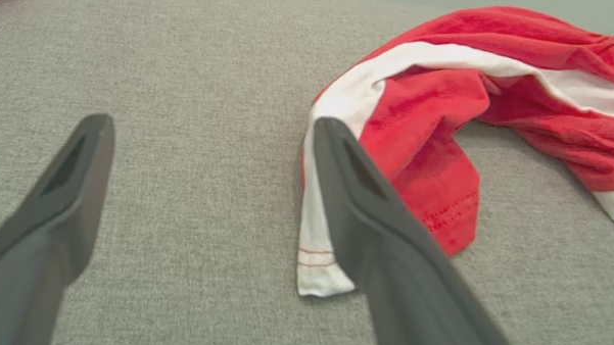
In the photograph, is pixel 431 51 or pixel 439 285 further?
pixel 431 51

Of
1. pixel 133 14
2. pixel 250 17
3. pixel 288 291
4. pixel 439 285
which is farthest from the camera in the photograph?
pixel 250 17

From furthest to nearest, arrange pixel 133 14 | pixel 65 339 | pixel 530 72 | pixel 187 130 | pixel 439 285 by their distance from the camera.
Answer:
pixel 133 14 → pixel 530 72 → pixel 187 130 → pixel 65 339 → pixel 439 285

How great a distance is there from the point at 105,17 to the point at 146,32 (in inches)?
1.41

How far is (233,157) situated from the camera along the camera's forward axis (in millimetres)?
254

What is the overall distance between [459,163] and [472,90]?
0.036 m

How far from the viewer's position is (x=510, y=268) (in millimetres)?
251

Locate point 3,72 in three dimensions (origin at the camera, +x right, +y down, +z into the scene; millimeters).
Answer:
(-173, -56, 255)

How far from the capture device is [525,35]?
32.0 centimetres

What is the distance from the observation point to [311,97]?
30.8 cm

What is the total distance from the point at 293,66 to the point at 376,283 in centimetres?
26.3

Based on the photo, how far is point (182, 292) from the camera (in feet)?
0.650

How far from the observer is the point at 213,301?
7.87 inches

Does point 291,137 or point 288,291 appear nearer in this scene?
point 288,291

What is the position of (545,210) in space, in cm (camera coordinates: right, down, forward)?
(11.7, 1.8, 28.5)

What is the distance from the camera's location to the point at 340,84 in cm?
24.7

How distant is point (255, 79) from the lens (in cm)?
30.9

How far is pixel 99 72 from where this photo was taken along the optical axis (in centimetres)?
27.6

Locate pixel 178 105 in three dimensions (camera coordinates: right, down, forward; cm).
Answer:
(-7.2, -3.7, 27.3)

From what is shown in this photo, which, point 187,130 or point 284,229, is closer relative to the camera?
point 284,229

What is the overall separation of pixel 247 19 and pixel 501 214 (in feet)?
0.716

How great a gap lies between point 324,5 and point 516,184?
22.9 centimetres

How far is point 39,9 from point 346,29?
236mm
